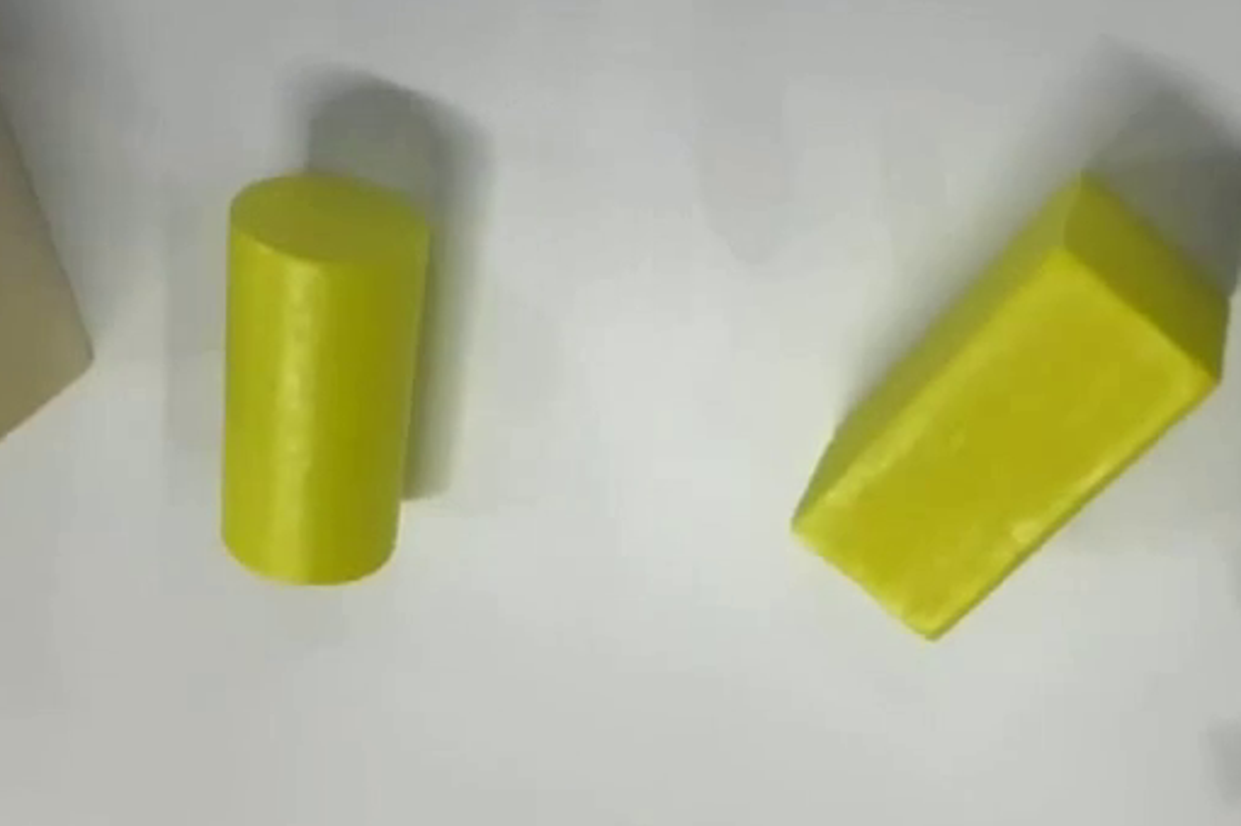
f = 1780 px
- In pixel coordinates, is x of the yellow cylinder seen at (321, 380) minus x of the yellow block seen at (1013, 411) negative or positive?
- negative
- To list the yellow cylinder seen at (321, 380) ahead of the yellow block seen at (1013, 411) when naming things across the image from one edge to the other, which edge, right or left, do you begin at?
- left
